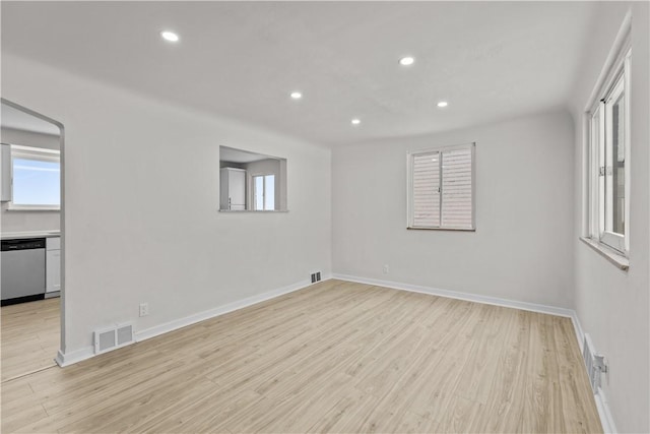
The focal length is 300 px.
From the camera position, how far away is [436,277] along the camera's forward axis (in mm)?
4645

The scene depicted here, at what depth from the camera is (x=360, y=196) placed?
17.8 ft

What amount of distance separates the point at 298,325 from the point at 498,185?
3205 millimetres

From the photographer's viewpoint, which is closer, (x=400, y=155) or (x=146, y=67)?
(x=146, y=67)

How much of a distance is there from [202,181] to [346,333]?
95.4 inches

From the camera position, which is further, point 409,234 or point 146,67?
point 409,234

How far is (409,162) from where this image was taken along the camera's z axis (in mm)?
4906

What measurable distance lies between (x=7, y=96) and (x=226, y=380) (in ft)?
8.69

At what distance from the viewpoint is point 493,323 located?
3447 millimetres

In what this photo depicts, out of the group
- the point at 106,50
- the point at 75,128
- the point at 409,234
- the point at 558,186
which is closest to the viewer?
the point at 106,50

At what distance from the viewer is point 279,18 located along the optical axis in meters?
1.83

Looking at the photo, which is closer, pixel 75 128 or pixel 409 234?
pixel 75 128

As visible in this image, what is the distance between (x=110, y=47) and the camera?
2119mm

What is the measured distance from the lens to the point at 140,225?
121 inches

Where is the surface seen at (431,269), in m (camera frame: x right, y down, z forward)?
(1.65, 0.82, 4.69)

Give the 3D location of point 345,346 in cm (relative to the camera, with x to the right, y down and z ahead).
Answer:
(20, 124, 290)

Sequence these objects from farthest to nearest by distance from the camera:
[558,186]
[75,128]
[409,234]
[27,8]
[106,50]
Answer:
[409,234]
[558,186]
[75,128]
[106,50]
[27,8]

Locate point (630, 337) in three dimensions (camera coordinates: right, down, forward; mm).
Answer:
(1406, 557, 1393)

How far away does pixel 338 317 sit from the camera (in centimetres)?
367

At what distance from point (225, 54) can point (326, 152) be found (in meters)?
3.49

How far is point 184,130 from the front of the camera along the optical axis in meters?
3.45

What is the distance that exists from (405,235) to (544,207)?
6.19 ft

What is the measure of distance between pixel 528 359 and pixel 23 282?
6.17 meters
